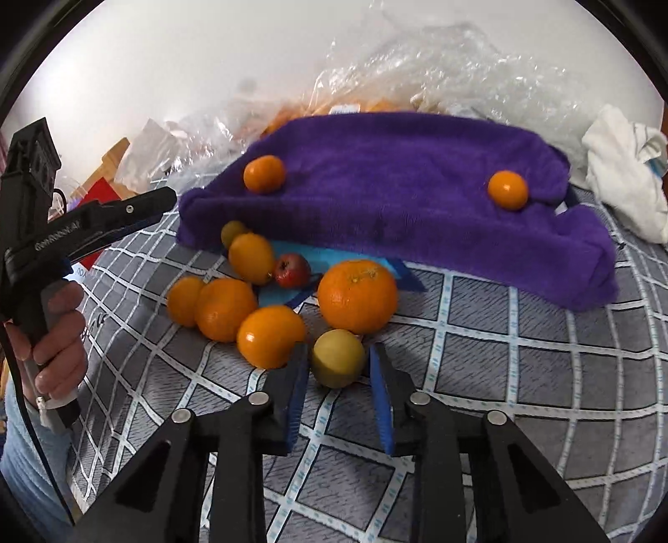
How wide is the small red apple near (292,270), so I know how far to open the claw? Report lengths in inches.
approx. 0.9 inches
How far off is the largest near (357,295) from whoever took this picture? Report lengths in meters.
approx. 0.121 meters
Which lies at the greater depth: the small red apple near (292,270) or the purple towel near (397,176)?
the purple towel
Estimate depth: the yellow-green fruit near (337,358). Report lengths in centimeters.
approx. 10.9 centimeters
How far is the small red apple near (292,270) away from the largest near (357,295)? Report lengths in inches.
approx. 2.0 inches
